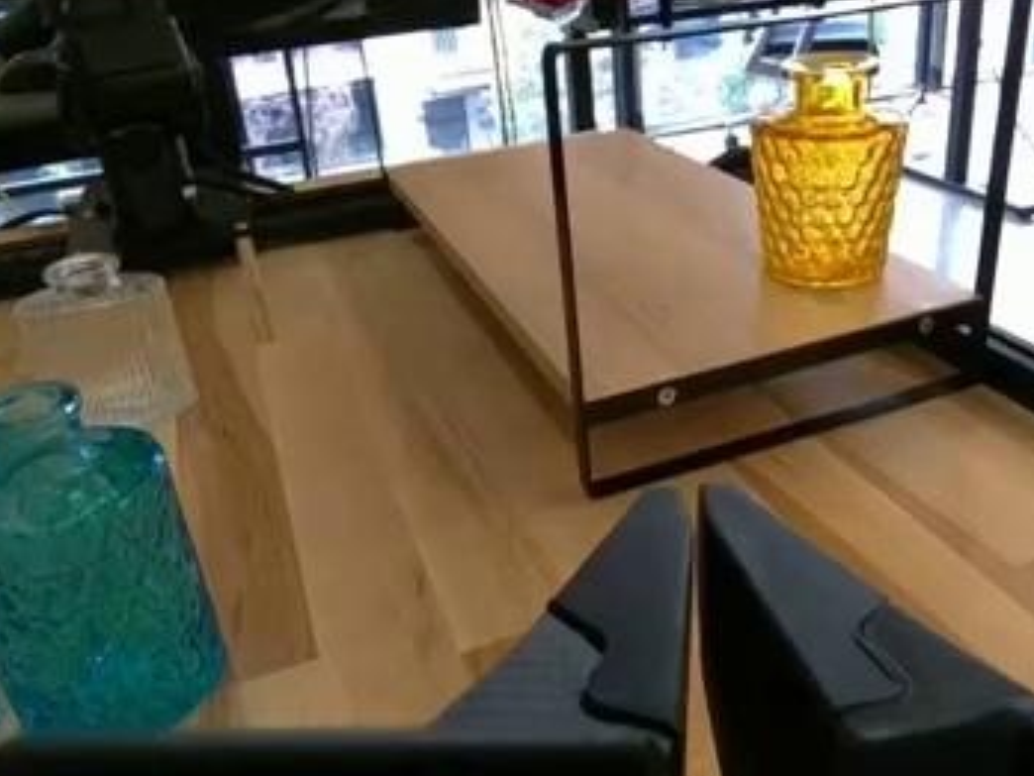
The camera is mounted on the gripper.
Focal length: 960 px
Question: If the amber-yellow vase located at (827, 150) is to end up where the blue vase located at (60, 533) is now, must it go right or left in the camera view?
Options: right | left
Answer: left

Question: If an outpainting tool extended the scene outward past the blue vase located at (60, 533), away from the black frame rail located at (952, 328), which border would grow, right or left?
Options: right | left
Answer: left

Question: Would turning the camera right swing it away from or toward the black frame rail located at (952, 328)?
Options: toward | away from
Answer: toward

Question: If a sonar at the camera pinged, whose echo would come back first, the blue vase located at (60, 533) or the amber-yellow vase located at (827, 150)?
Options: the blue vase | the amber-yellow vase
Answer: the blue vase

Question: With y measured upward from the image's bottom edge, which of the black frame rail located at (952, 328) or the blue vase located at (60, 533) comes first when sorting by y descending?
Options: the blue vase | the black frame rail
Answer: the black frame rail

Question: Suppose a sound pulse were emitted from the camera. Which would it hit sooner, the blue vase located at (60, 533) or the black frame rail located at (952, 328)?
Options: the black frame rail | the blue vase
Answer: the blue vase

